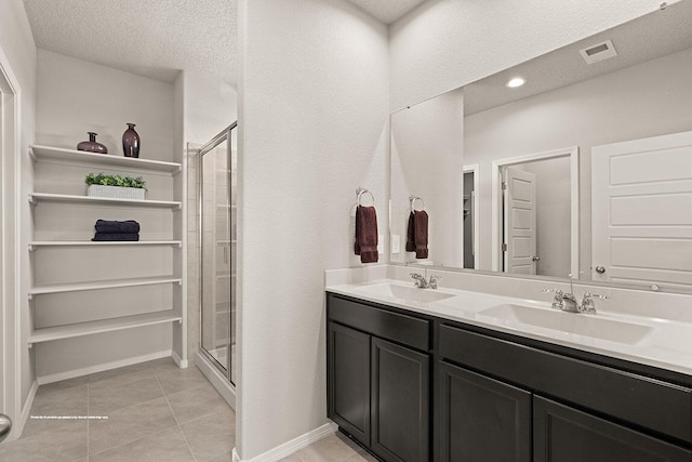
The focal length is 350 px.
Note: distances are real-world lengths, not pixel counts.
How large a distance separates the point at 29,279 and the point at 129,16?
2046 millimetres

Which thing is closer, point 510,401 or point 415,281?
point 510,401

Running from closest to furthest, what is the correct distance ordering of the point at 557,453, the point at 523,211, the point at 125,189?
the point at 557,453, the point at 523,211, the point at 125,189

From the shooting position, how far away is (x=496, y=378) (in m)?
1.31

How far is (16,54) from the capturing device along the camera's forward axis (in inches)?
85.2

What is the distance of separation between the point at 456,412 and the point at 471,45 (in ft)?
6.26

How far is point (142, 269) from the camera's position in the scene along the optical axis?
339 centimetres

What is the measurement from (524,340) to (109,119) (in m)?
3.76

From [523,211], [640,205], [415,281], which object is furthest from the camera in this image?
[415,281]

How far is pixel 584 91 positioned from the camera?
1605 mm

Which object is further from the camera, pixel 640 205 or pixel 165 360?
pixel 165 360

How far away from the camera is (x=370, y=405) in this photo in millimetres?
1846

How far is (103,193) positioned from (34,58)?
1.16 meters

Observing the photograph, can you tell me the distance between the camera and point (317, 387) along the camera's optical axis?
2115 millimetres

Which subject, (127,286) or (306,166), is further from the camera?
(127,286)

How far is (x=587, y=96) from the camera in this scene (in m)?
1.59

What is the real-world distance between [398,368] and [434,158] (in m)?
1.30

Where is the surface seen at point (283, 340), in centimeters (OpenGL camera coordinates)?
(-35, -62, -197)

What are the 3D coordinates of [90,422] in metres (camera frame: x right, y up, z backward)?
(-1.69, -1.27, -2.31)

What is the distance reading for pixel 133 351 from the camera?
11.1 feet

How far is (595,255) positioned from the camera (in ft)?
5.16

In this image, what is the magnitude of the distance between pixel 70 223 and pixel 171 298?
1.10 meters

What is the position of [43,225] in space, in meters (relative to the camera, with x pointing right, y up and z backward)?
(-2.52, 0.05, -2.92)
